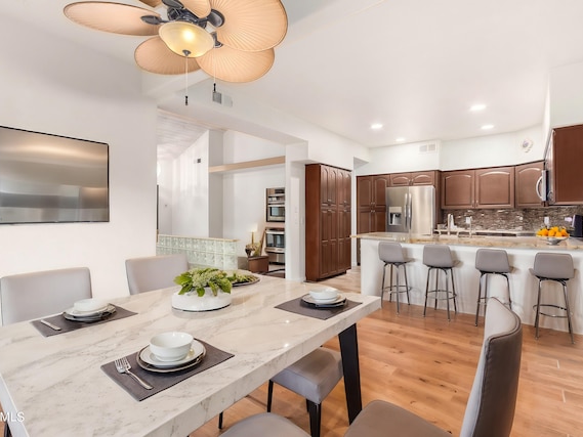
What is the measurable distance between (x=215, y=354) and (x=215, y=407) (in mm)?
216

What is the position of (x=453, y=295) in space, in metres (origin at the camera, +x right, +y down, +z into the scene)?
(2.02, 0.96, 4.00)

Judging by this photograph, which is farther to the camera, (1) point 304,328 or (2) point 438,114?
(2) point 438,114

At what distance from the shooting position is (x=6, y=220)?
2403mm

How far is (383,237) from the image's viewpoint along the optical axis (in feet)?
14.4

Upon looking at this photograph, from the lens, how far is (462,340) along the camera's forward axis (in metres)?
3.14

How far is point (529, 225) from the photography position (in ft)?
19.5

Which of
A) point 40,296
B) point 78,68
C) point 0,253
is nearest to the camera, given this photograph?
point 40,296

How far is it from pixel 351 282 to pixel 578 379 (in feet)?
11.1

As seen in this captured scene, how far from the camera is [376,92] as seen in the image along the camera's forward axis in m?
3.97

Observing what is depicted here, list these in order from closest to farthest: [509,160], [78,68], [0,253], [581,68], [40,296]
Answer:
[40,296] → [0,253] → [78,68] → [581,68] → [509,160]

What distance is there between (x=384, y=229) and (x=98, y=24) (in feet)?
21.0

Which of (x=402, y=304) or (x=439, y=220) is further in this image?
(x=439, y=220)

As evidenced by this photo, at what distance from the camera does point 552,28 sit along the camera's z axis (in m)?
2.68

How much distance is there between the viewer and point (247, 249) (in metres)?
7.11

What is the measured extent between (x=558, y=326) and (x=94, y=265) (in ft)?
15.9

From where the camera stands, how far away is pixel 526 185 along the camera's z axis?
5665 mm

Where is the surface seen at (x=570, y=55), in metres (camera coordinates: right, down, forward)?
(2.70, -1.58, 3.16)

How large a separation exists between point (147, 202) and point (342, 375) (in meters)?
2.72

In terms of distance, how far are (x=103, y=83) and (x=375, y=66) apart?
2.73m

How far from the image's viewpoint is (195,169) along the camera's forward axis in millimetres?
9231

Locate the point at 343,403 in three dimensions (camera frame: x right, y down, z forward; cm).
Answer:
(34, 122, 207)

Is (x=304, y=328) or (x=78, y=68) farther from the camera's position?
(x=78, y=68)
